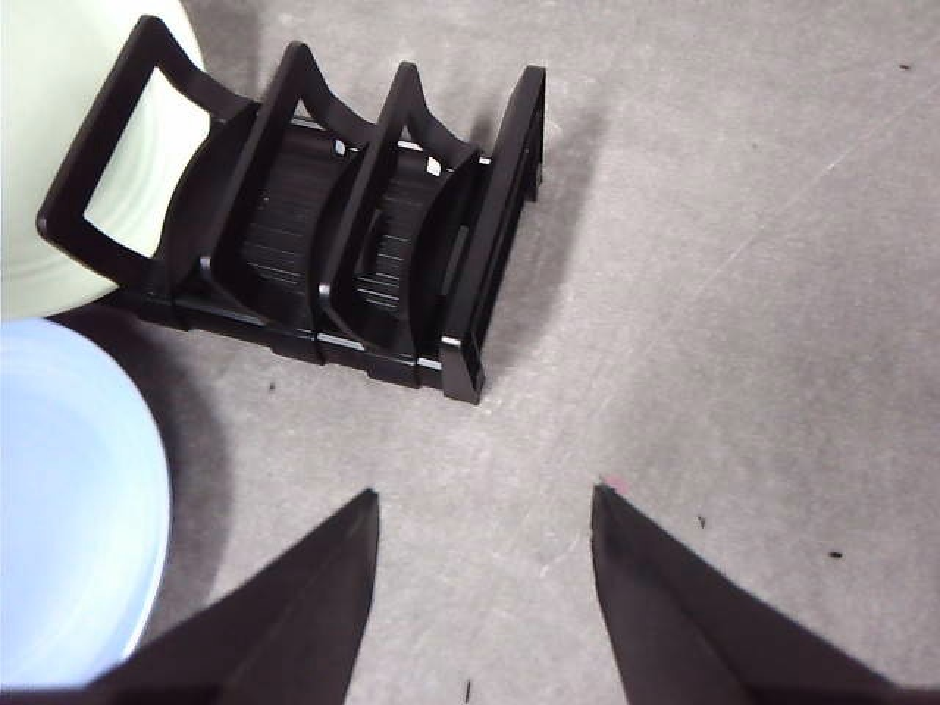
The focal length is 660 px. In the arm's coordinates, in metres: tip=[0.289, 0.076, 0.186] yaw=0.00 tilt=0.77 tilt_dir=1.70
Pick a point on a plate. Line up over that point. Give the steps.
Plate: at (82, 463)
Where the gripper would land: (527, 574)
Gap right in the image ~ -0.192 m
Gap up in the image ~ 0.044 m
Image right, in the arm's axes = (cos(yaw), sin(yaw)) = (cos(0.00), sin(0.00)) = (1.000, 0.000)
Image up, in the arm's axes = (-sin(yaw), cos(yaw)) = (0.000, 1.000)
Move = gap right * image right + gap up * image up = -0.192 * (1.000, 0.000) + 0.044 * (0.000, 1.000) = (-0.192, 0.044) m
Target = tip + move = (0.289, 0.076) + (-0.192, 0.044) = (0.097, 0.120) m
Distance to move = sqrt((-0.192)**2 + 0.044**2) = 0.197 m
Lined up already (within 0.02 m)? 0.197 >= 0.02, so no
